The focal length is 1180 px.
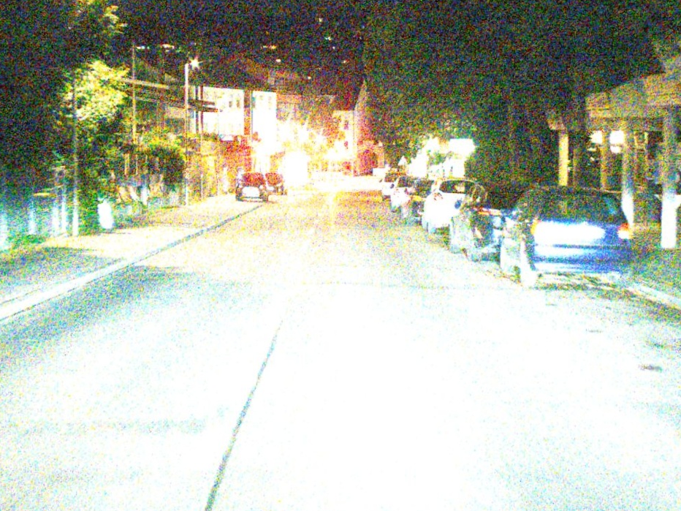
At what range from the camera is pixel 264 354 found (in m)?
10.0

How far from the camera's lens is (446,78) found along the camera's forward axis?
3767 centimetres

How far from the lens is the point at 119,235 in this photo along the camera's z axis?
27.9 metres

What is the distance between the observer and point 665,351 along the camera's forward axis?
34.4ft

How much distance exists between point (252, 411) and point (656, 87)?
58.1 feet

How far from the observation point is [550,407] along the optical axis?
783 centimetres

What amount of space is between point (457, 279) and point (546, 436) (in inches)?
404

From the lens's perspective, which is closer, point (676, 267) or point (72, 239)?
point (676, 267)

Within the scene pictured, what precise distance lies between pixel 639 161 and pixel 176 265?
56.8 ft

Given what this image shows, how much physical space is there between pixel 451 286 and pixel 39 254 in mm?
8742

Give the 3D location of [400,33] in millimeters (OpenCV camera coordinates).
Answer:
(1861, -6485, 35930)

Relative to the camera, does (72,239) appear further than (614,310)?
Yes

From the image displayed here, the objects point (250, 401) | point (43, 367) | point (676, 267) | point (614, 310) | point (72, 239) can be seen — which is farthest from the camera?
point (72, 239)

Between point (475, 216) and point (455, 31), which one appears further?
point (455, 31)

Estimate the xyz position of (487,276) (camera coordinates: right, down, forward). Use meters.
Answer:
(2.25, 0.30, 17.96)

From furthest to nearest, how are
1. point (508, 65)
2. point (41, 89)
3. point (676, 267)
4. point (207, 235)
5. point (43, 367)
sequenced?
point (508, 65)
point (207, 235)
point (41, 89)
point (676, 267)
point (43, 367)

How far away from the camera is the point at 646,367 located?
9.64 m

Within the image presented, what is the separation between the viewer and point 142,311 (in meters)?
13.5

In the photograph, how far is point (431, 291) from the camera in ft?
50.8

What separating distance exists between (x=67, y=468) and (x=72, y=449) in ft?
1.37

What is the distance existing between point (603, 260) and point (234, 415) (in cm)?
1018

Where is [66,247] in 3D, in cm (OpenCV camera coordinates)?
(-531, -16, 2301)

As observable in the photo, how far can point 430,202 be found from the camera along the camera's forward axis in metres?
33.0
